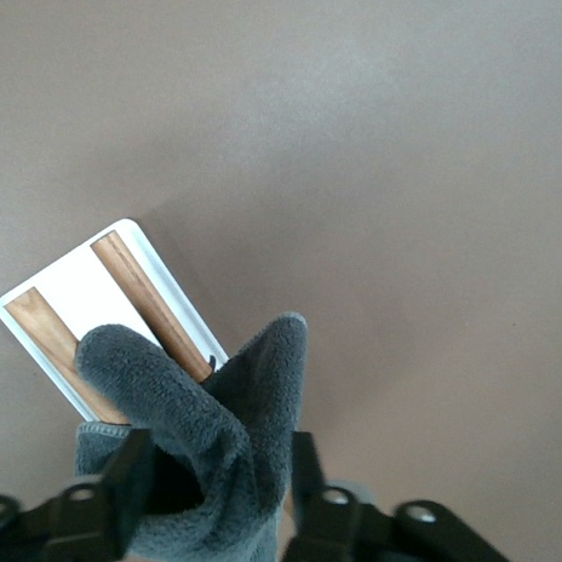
Is the towel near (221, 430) less than 1 centimeter away from the gripper tips or not?
Options: No | Yes
=> No
